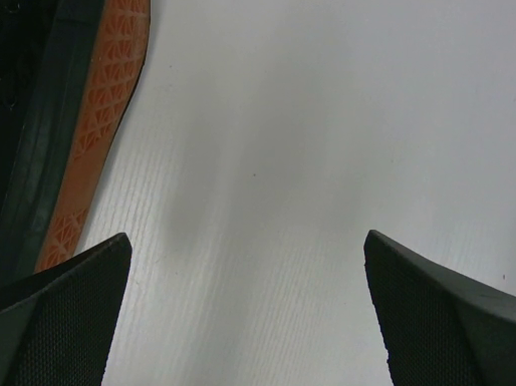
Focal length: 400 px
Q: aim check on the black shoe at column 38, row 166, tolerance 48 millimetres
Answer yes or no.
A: No.
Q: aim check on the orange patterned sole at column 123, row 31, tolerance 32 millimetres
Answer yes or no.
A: No.
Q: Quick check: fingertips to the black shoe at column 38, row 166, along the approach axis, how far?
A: 0.063 metres.
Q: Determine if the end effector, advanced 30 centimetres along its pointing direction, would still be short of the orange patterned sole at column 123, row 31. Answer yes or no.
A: No.
